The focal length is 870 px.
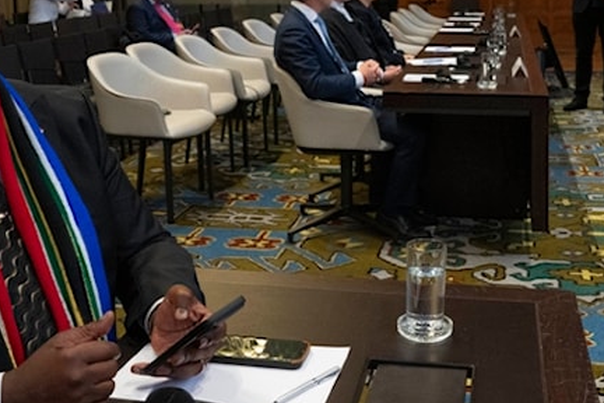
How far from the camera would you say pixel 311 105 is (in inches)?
171

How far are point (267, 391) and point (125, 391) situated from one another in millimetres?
218

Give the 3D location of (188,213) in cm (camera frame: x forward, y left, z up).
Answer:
(513, 65, -6)

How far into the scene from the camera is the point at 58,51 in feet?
21.8

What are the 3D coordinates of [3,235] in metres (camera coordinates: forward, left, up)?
(1.53, 0.50, -0.05)

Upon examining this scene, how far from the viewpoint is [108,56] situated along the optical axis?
16.7 ft

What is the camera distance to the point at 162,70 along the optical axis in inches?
223

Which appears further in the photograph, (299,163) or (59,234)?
(299,163)

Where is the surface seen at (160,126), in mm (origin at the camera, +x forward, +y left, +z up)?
(4741, 755, 408)

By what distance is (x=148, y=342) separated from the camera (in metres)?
1.57

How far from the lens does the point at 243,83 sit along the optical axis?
593cm

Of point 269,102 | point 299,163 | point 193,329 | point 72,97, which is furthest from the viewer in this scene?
point 269,102

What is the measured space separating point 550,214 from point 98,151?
356cm

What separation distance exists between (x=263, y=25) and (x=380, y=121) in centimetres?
415

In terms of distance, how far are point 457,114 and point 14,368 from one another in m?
3.04

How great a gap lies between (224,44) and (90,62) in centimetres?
212

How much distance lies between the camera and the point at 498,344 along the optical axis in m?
1.48

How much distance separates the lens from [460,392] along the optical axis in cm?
133

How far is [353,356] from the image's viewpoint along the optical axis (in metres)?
1.46

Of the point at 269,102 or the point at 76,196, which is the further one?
the point at 269,102

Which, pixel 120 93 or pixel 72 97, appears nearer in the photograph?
pixel 72 97

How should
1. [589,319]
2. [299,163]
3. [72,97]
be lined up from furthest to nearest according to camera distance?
[299,163] → [589,319] → [72,97]

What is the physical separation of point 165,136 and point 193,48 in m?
1.69
